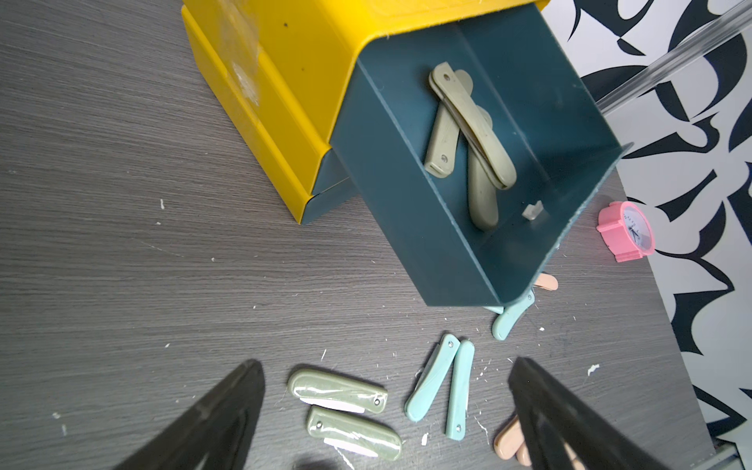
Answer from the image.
Gripper aimed at the open drawer near (x=391, y=212), within 2 centimeters? Return a boolean.
=> false
Is the open drawer near (x=391, y=212) beyond where the jaws end up after a 5.3 centimeters advance along their pointing direction? Return a boolean.
=> true
